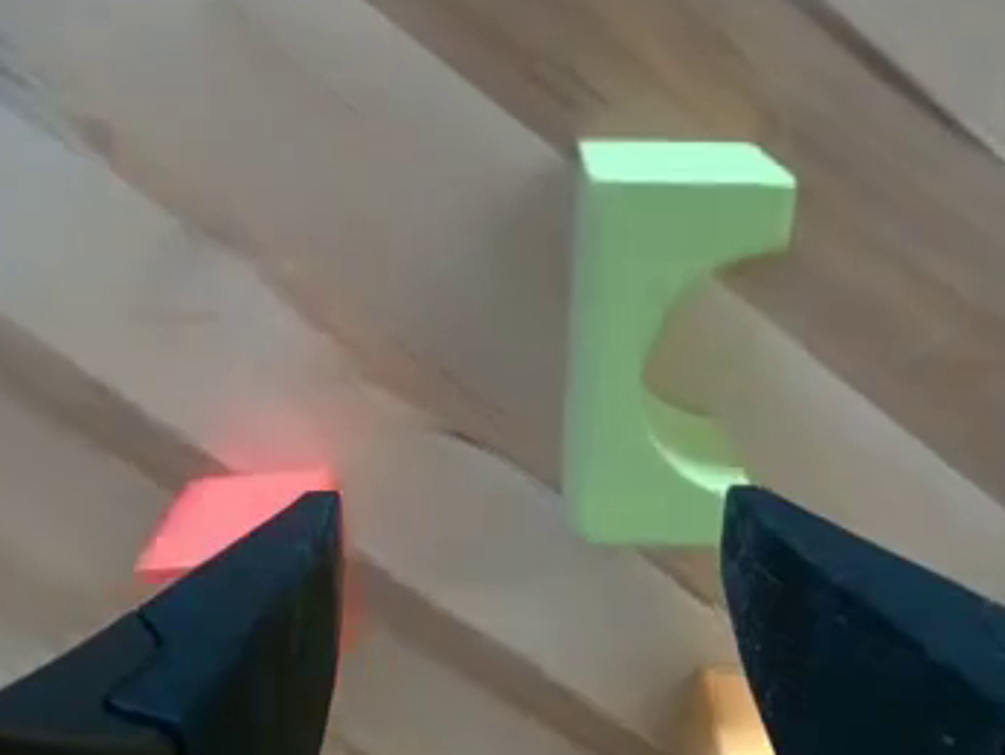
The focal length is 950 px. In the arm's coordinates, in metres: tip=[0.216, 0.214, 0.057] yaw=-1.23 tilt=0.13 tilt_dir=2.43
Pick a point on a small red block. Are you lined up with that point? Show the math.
Small red block: pixel (213, 518)
Spot straight below the gripper: (556, 314)
Gap right in the image ≈ -0.060 m
Gap up in the image ≈ -0.035 m
Image right, in the arm's axes = (cos(yaw), sin(yaw)) = (cos(-1.23), sin(-1.23)) = (0.334, -0.942)
Image up, in the arm's axes = (-sin(yaw), cos(yaw)) = (0.942, 0.334)
Move = gap right * image right + gap up * image up = -0.060 * (0.334, -0.942) + (-0.035) * (0.942, 0.334) = (-0.053, 0.045) m
Target = tip + move = (0.216, 0.214) + (-0.053, 0.045) = (0.163, 0.259) m
Length of the move = sqrt((-0.053)^2 + 0.045^2) = 0.070 m
Lined up (within 0.02 m)? 0.070 >= 0.02, so no
